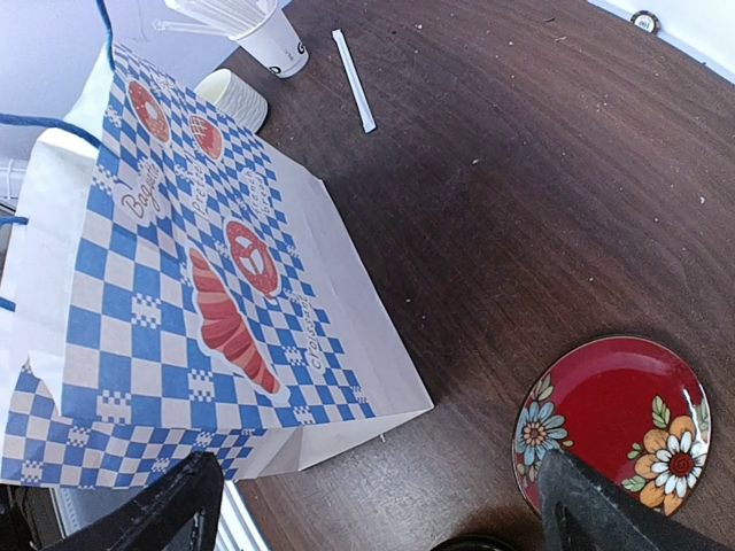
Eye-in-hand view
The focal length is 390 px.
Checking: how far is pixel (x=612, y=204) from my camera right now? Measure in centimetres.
Estimated at 29 centimetres.
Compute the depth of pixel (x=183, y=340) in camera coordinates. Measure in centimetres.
I'd say 13 centimetres.
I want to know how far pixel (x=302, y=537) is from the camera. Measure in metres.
Maybe 0.32 metres.
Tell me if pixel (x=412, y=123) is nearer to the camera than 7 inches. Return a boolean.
false
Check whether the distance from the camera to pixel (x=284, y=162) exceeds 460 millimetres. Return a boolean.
false
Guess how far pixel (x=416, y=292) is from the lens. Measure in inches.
It's 14 inches away.
